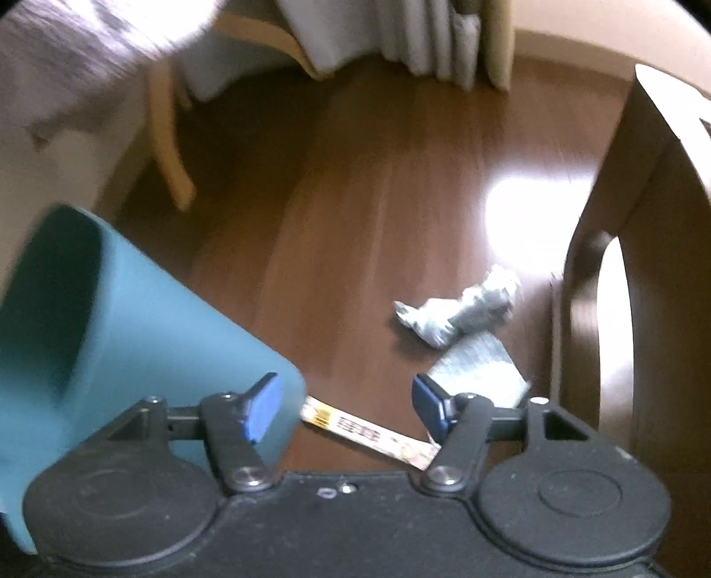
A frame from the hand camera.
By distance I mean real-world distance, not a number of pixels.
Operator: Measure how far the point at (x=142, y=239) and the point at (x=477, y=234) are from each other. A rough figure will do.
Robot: 580 millimetres
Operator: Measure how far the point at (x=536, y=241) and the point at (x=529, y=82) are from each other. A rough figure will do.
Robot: 382 millimetres
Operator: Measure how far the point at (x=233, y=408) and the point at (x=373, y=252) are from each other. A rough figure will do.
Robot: 342 millimetres
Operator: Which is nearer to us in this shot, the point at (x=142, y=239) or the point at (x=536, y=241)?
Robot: The point at (x=536, y=241)
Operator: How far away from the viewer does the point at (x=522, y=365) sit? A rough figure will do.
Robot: 316 millimetres
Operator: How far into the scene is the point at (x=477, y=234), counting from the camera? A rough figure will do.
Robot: 386 millimetres
